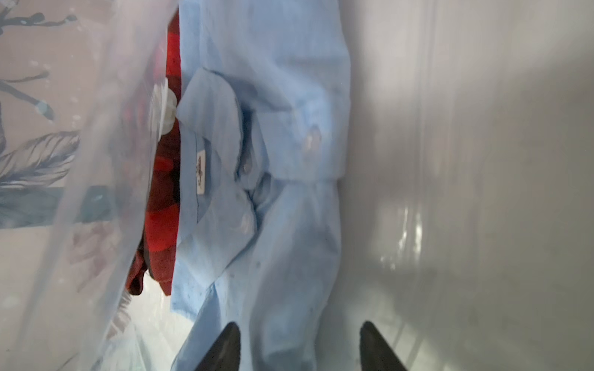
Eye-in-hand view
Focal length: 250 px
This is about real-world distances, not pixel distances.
Going straight from point column 462, row 143 to point column 46, row 34 covers 83.2 cm.
From where the picture was taken, point column 46, row 34 is about 56.0 cm away.
Point column 164, row 336 sits 35.0 cm from the camera.
The estimated depth of point column 462, row 143 from the camera is 8.5 cm.
From the viewpoint of this photo, point column 368, row 8 is 10.4 cm away.
